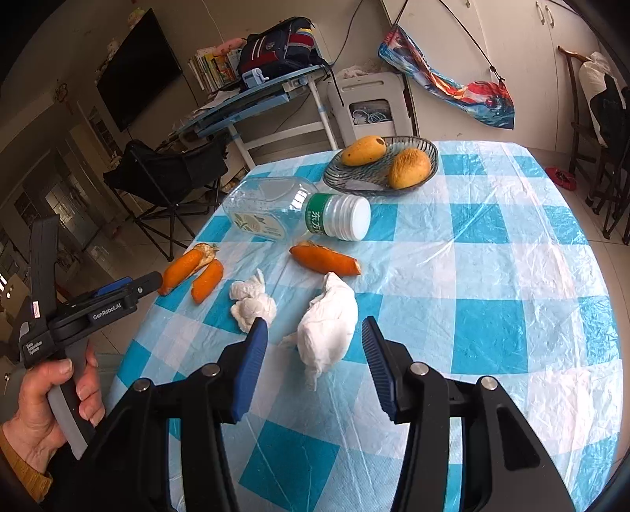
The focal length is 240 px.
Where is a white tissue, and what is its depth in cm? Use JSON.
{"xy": [322, 338], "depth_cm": 13.2}
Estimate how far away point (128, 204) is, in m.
2.085
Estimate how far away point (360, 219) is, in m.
0.194
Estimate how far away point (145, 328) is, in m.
0.236
